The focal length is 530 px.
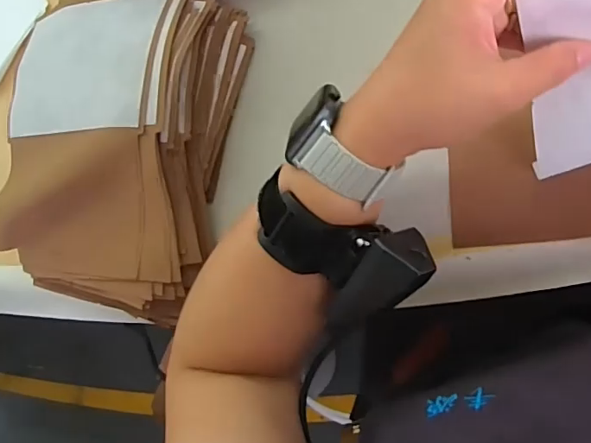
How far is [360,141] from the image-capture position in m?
0.25

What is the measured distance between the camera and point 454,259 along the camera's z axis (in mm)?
327

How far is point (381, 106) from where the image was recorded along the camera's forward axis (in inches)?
9.23

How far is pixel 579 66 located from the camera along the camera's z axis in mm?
214

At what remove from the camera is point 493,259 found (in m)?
0.32

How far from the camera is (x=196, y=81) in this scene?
1.229ft

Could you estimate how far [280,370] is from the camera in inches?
12.24

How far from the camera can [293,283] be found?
289 millimetres

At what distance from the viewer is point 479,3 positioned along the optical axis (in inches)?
7.95
